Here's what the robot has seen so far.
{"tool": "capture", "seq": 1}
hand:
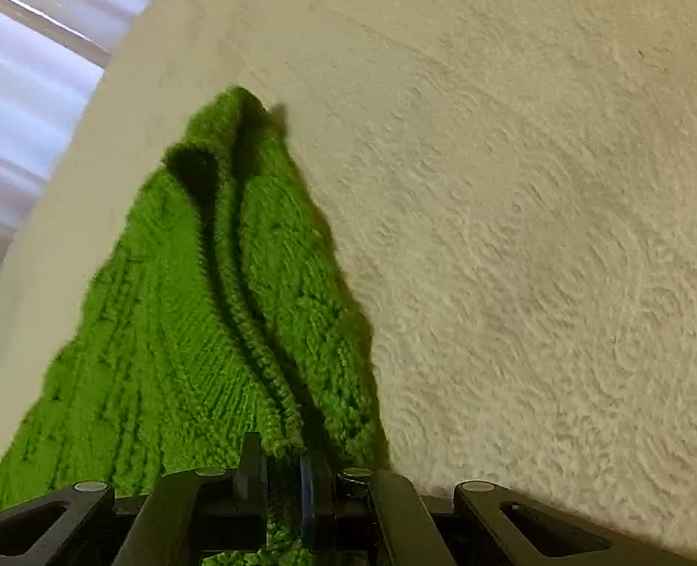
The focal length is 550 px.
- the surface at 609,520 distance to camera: 98 mm.
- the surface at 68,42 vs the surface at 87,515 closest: The surface at 87,515.
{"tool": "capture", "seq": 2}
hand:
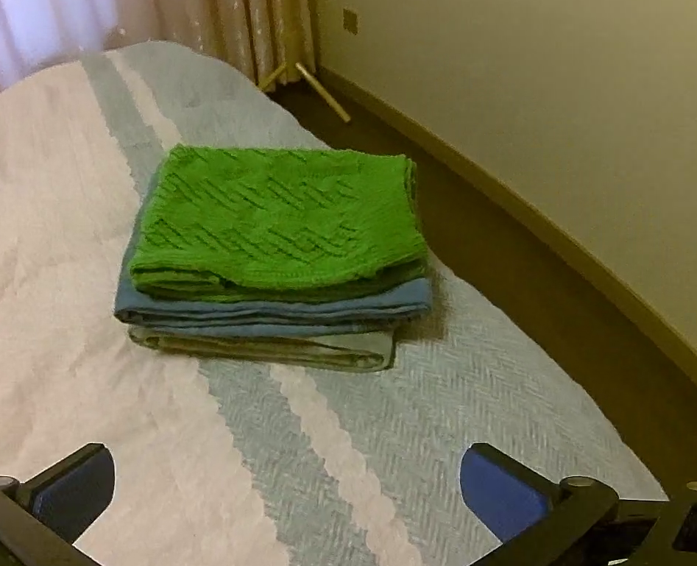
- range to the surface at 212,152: 610 mm.
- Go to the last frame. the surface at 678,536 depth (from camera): 68 mm.
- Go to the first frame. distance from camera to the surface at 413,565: 67 mm.
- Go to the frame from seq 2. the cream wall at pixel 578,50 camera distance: 1182 mm.
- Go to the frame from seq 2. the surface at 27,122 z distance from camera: 947 mm.
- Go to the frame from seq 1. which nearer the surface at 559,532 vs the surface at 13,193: The surface at 559,532.
